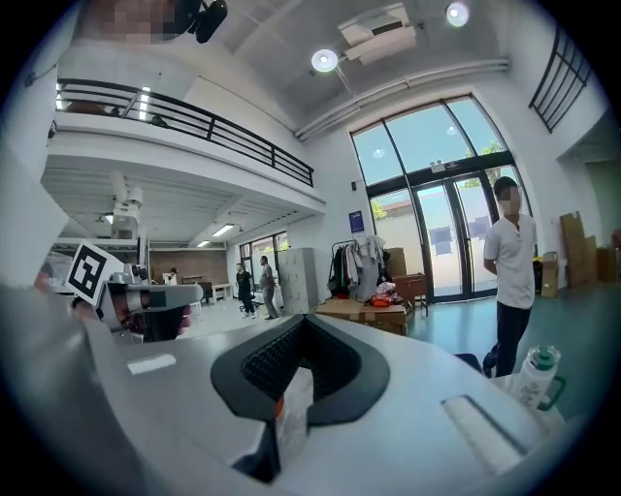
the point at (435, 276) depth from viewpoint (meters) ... 2.27
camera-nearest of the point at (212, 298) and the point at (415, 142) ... point at (415, 142)
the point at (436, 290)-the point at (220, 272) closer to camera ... point at (436, 290)
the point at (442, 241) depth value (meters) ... 2.20
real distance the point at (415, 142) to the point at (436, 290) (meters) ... 3.06
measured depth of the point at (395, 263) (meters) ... 2.54
